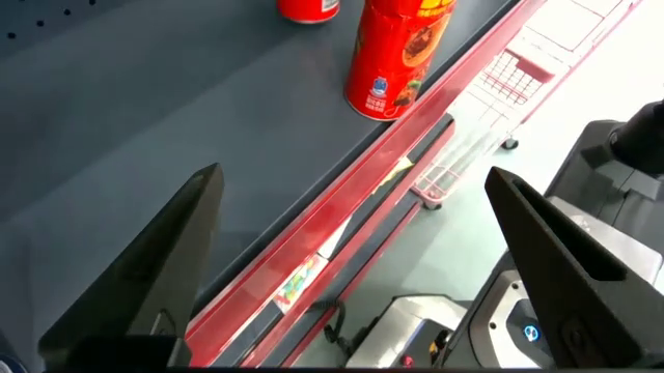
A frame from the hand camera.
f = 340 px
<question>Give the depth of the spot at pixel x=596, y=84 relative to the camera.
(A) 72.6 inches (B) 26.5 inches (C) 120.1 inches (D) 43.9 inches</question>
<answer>(A)</answer>
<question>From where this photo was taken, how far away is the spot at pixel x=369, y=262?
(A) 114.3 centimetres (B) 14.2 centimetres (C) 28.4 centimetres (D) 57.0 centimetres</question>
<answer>(A)</answer>
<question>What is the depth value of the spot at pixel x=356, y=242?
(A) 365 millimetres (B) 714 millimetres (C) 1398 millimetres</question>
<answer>(B)</answer>
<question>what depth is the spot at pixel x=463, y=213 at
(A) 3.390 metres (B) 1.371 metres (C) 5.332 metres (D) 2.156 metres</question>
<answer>(B)</answer>
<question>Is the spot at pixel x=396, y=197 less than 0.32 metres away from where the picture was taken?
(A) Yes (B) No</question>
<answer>(B)</answer>
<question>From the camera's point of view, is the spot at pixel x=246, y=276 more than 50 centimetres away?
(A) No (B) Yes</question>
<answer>(A)</answer>
